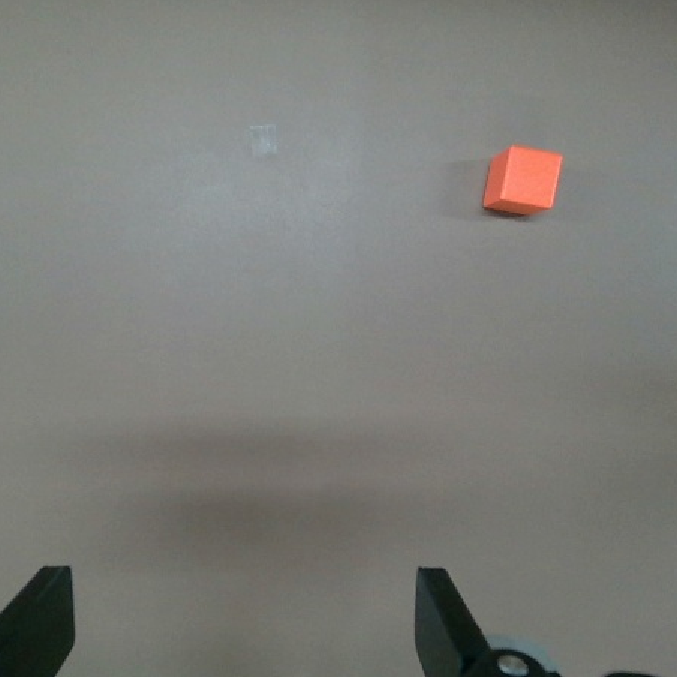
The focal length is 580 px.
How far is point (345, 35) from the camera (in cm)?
54.9
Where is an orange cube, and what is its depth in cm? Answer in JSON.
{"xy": [523, 174], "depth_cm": 52.4}
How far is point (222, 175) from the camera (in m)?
0.564
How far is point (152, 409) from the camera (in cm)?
59.1
